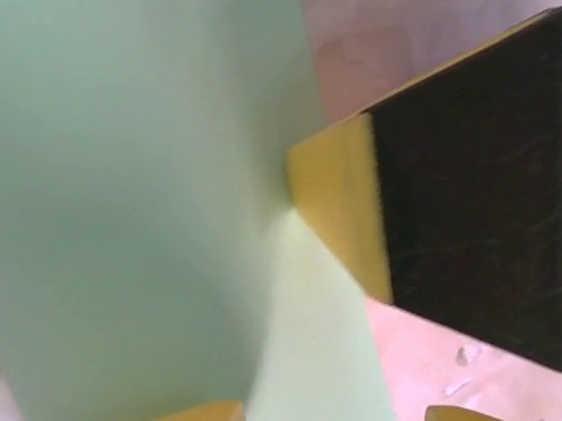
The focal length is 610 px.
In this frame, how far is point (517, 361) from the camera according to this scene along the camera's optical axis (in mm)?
194

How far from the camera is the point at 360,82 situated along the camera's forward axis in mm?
149

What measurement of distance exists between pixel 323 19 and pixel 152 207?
0.194 ft

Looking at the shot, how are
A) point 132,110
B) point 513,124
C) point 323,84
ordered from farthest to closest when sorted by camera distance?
point 323,84
point 132,110
point 513,124

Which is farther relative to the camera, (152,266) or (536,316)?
(152,266)

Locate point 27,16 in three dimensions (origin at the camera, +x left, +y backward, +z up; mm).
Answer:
(44, -109, 34)

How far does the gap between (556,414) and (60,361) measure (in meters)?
0.174

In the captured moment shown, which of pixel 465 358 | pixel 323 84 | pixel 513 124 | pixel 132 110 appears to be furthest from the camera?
pixel 465 358

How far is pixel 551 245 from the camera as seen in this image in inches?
3.14

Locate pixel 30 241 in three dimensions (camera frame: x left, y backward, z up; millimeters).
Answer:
(45, -114, -6)

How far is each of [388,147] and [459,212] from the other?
15 mm

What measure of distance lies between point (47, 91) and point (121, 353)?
5.3cm

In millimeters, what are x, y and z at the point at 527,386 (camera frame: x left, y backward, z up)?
(-84, -199, -60)

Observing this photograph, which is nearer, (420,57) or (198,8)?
(198,8)

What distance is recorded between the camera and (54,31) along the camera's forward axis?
0.368 ft

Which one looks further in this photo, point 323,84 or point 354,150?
point 323,84

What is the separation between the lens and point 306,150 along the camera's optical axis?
12.4 cm

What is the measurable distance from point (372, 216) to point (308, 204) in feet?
0.108

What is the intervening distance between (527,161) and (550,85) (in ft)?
0.034

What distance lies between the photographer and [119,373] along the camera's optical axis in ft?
0.410

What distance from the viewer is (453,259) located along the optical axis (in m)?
0.090

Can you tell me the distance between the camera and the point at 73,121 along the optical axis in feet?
0.378

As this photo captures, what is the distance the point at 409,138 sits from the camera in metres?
0.089
